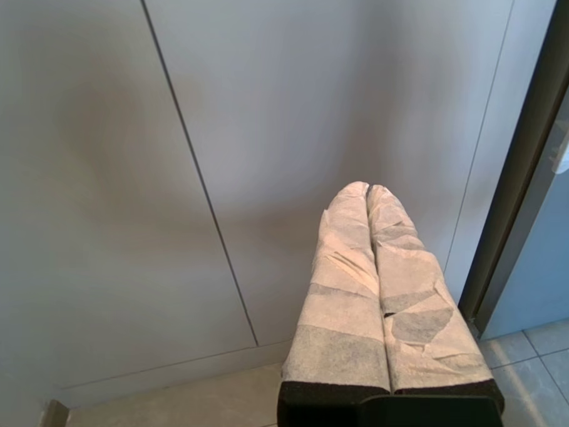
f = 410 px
Question: What distance separates the point at (559,87) from the point at (33,407) in cm?
Answer: Approx. 113.8 centimeters

Question: Distance of the point at (527,390) from the lens in cm?
Answer: Approx. 95.7 centimeters

Question: Which has the larger distance to the camera, the point at (125,73) or the point at (33,407)?
Answer: The point at (33,407)

Question: Give me the range from the camera to the point at (235,310). In cm, please.
Answer: Approx. 85.8 centimeters

Question: Does the point at (559,87) appear closer to the camera than the point at (258,273) in this picture? Answer yes or no.
Answer: Yes

Question: What distance is there between the point at (235,310) and the point at (125,305) in cm?
Answer: Approx. 20.7 centimeters

Question: Does the point at (125,305) lie beyond 200 centimeters of the camera? Answer yes or no.
Answer: No

Question: Next, the distance between the point at (125,73) and the point at (258,273). In cm, please.
Answer: Approx. 42.3 centimeters

